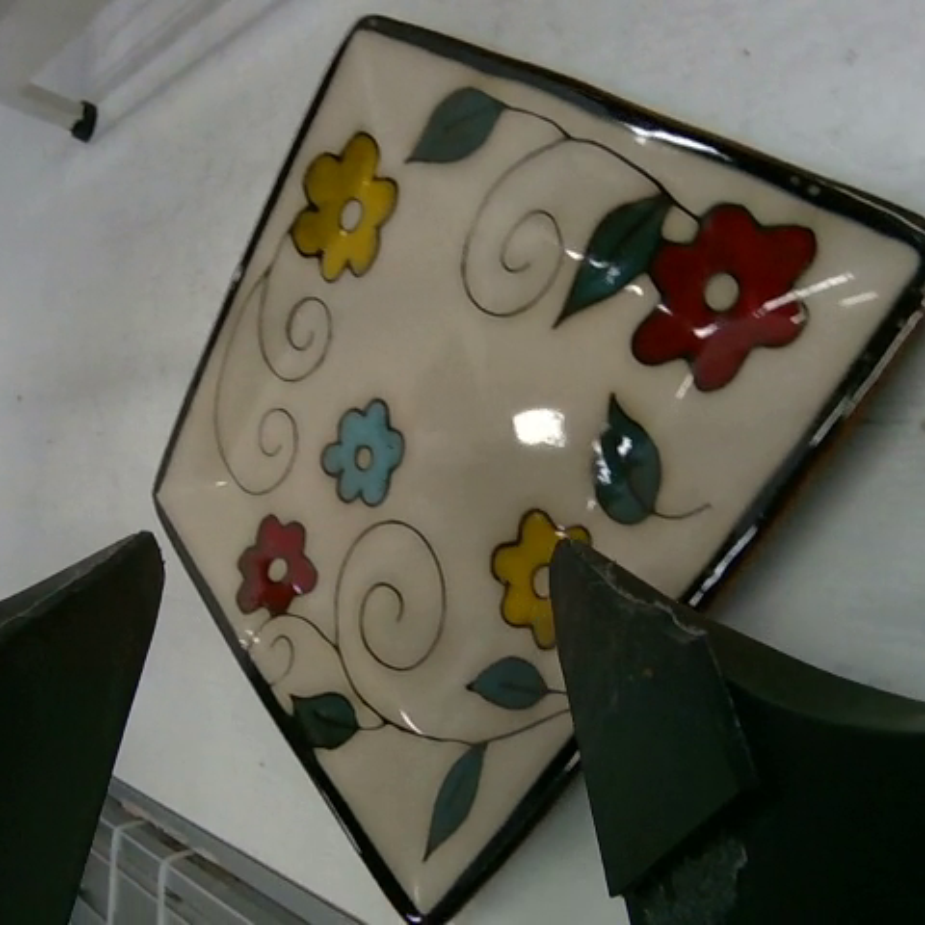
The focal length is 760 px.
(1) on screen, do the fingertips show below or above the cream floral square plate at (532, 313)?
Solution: Below.
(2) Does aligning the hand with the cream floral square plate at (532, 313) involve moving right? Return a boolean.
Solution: true
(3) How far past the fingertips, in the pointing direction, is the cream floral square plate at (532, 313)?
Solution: 3.3in.
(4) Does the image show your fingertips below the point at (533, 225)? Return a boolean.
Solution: True.
